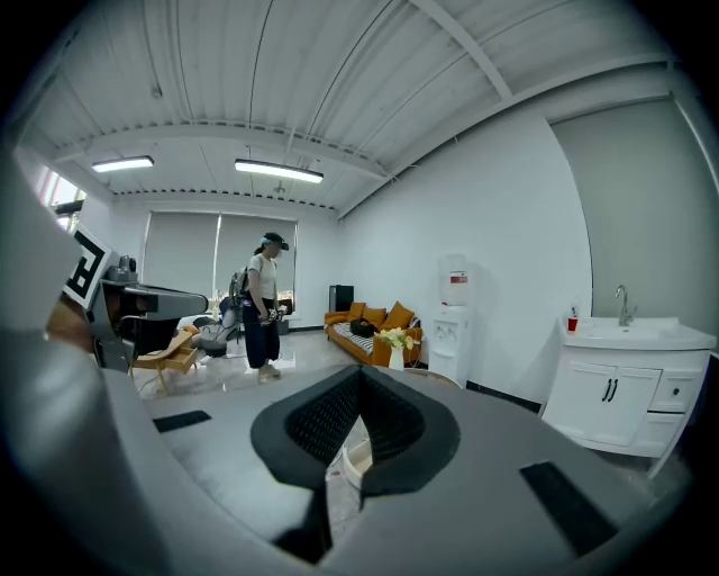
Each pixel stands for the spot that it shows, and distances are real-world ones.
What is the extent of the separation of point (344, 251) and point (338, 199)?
3.840ft

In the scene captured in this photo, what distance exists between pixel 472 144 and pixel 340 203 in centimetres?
284.9

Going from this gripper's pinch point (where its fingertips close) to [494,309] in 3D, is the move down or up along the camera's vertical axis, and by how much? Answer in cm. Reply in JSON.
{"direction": "down", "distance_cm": 19.8}

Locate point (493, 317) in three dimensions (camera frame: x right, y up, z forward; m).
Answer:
(1.156, -0.321, 1.258)

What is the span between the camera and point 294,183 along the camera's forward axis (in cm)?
274.5

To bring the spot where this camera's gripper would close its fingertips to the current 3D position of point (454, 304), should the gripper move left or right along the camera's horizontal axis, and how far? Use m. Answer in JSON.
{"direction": "right", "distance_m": 0.831}

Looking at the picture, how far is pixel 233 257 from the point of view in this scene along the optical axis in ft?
10.075

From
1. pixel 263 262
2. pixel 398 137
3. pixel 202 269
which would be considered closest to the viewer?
pixel 263 262

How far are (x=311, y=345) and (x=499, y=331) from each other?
2.667 metres

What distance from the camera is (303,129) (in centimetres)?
157.1

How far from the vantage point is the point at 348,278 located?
3701 mm

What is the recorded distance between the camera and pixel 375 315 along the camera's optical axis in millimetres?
2473

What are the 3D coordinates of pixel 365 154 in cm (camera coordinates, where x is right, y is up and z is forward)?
(5.5, 176.7, 206.5)

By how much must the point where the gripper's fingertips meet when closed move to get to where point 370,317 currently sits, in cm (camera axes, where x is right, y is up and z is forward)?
(13.5, -50.4, 244.3)

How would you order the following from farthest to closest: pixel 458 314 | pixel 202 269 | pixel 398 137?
1. pixel 202 269
2. pixel 398 137
3. pixel 458 314

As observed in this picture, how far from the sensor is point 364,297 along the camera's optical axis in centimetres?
314.3

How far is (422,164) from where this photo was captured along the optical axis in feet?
6.259

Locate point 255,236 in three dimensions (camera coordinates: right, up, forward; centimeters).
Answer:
(-230.2, 96.1, 328.9)

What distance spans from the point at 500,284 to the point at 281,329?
3646mm

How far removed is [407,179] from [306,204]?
240.0 centimetres

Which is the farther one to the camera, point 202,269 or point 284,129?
point 202,269

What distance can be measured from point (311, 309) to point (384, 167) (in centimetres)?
318.0

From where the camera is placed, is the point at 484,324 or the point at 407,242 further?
the point at 407,242

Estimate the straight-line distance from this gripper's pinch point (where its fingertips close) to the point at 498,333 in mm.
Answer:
1669

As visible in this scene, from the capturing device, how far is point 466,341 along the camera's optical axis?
4.378 feet

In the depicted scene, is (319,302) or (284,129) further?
(319,302)

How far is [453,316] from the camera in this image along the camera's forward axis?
1311mm
